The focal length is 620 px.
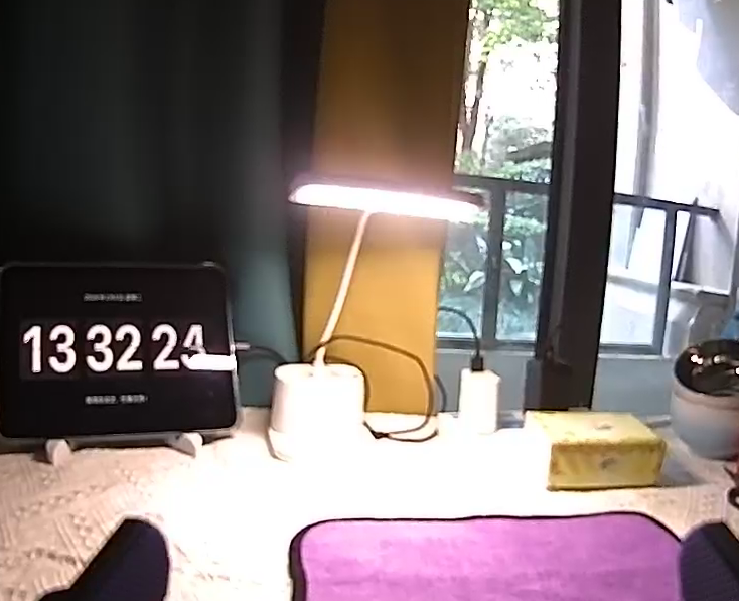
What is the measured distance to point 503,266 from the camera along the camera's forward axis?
249.4 cm

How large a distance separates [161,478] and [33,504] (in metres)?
0.119

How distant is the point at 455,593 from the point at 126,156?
0.523m

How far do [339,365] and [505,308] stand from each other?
202.5 centimetres

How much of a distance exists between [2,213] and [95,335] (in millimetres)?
195

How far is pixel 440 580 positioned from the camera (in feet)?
1.215

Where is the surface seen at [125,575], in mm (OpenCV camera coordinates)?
(-42, 45, 90)

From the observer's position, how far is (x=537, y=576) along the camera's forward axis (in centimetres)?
37.5

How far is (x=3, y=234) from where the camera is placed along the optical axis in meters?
0.601

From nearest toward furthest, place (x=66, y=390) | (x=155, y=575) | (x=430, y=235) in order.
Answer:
(x=155, y=575)
(x=66, y=390)
(x=430, y=235)

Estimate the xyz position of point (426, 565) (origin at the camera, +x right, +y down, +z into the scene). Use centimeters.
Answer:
(3.7, 17.9, 39.1)

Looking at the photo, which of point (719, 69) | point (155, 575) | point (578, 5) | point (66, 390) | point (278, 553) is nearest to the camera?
point (155, 575)

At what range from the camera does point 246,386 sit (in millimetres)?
666

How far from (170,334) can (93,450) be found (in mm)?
140

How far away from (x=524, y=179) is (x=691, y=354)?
5.804 feet

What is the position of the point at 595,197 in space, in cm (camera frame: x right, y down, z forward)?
(29.4, -13.9, 76.7)

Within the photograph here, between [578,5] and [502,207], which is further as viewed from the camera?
[502,207]

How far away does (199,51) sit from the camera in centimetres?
58.6

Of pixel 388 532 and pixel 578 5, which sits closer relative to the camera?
pixel 388 532

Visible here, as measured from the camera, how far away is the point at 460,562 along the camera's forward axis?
1.294 feet

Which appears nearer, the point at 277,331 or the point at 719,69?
the point at 277,331

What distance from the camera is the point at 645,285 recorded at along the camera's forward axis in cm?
247.4

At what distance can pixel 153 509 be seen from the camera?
17.33 inches
